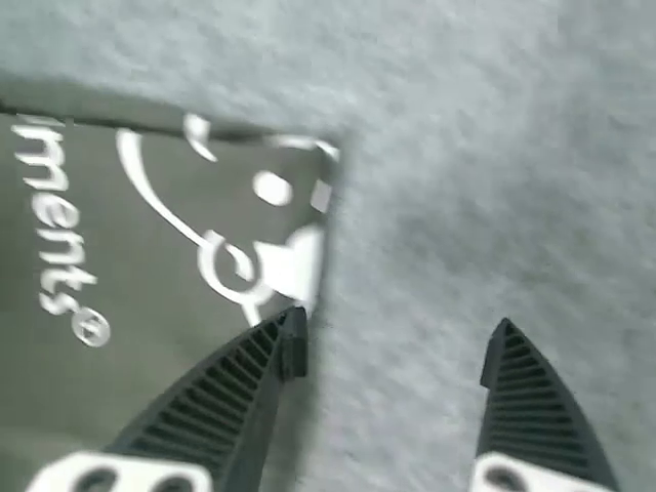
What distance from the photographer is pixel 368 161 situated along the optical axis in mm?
175

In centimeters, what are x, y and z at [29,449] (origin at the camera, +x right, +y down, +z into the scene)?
(-12.4, 8.1, 18.4)

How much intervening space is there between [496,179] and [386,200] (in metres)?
0.041

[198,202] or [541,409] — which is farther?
[198,202]

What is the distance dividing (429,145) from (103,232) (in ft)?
0.428

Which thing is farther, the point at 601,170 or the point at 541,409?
the point at 601,170

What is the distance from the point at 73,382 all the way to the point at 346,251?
4.69 inches

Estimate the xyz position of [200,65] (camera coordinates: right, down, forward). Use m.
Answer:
(-0.053, -0.069, 0.177)

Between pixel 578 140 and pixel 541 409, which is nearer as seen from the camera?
pixel 541 409

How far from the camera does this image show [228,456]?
3.15 inches

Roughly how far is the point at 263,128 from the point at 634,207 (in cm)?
14.1

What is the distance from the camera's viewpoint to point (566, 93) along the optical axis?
171 mm

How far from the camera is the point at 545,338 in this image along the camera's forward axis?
17.4cm

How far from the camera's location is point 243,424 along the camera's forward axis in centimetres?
8.8

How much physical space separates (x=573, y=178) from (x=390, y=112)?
0.072 meters

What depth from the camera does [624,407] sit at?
0.566ft

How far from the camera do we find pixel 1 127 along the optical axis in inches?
7.12

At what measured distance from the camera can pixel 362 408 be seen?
0.582ft

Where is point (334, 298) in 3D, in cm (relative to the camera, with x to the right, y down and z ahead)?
(-0.2, 2.0, 17.7)

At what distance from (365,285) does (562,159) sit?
3.41 inches

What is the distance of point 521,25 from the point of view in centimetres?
17.1
